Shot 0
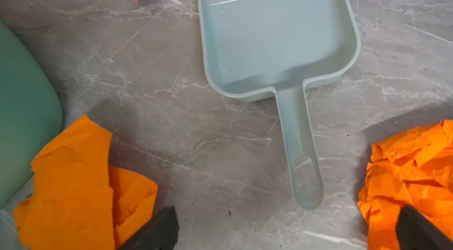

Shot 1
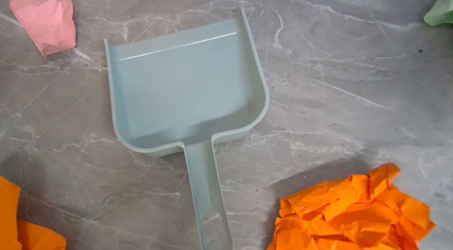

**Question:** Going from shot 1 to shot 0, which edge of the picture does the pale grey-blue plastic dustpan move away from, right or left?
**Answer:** Left

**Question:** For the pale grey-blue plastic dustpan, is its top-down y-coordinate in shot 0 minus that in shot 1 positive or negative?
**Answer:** Negative

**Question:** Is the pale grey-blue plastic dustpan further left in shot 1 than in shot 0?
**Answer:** Yes

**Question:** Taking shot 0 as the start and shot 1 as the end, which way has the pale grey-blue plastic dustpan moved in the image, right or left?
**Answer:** Left

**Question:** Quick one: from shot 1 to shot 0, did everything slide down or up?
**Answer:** Up

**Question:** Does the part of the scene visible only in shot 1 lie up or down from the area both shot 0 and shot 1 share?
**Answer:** Up

